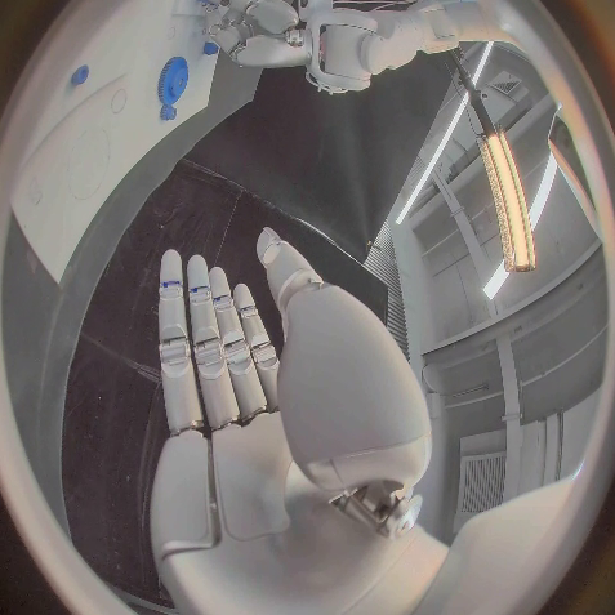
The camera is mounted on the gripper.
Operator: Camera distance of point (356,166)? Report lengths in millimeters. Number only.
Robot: 964
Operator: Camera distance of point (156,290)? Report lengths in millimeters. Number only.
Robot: 535
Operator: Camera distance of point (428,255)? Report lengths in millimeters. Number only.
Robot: 2437
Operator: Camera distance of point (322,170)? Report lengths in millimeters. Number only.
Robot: 937
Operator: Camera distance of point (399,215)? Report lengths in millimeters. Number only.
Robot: 2115
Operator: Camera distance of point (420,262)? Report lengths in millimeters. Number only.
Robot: 2290
